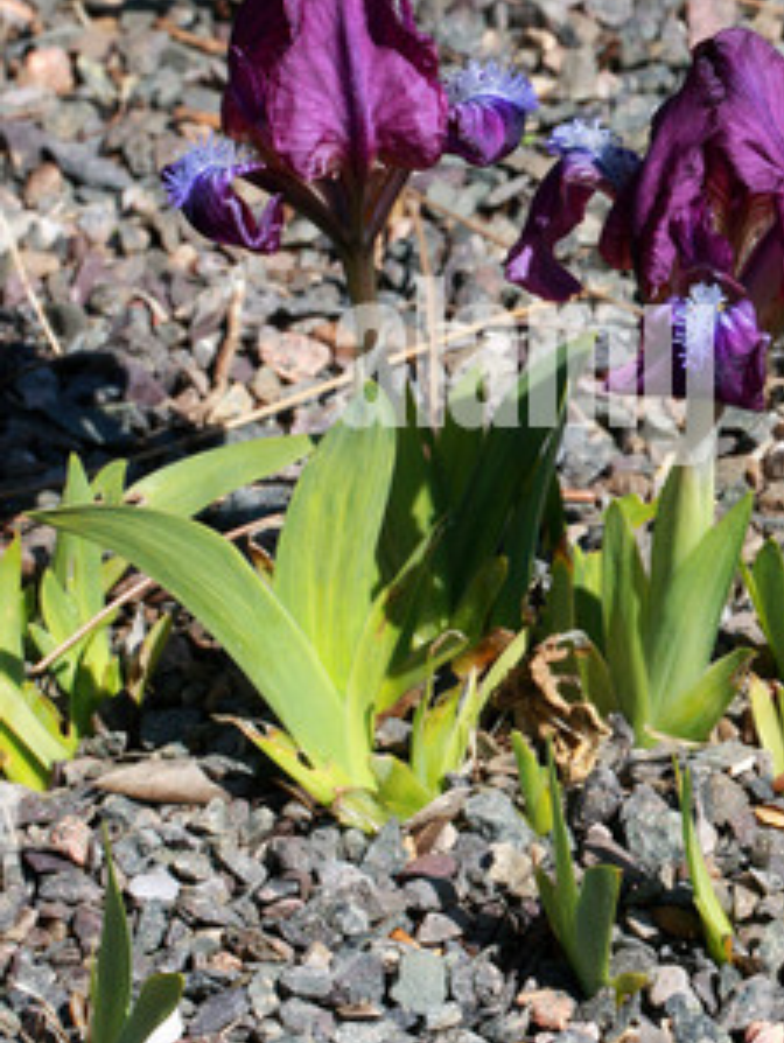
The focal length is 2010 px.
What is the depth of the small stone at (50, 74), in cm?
391.8
